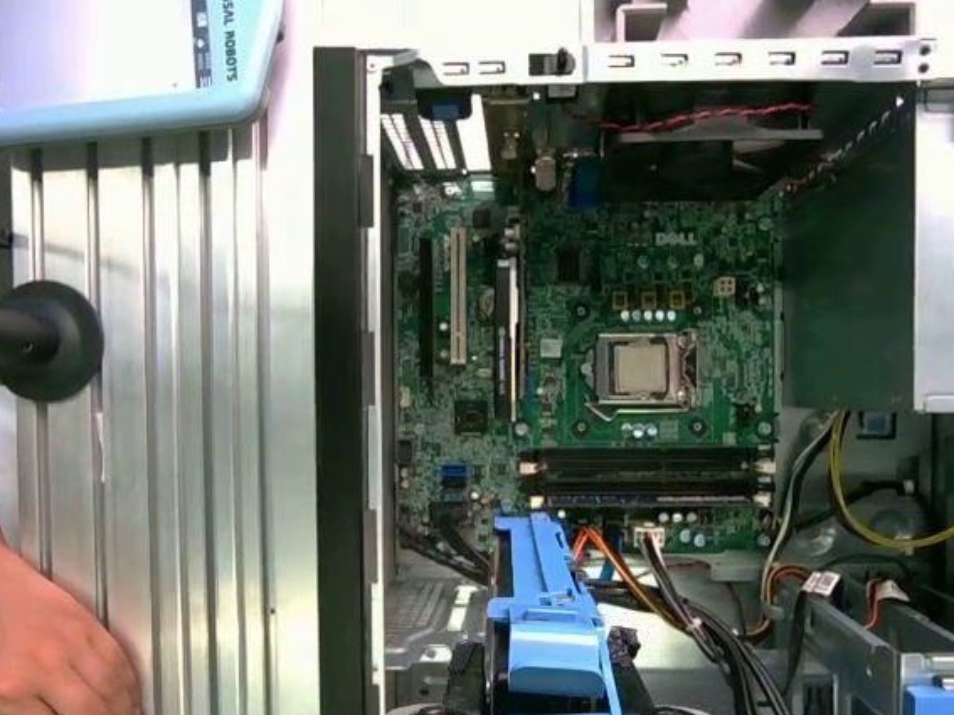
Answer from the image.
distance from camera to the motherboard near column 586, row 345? 42.9 centimeters
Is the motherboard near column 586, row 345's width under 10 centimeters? no
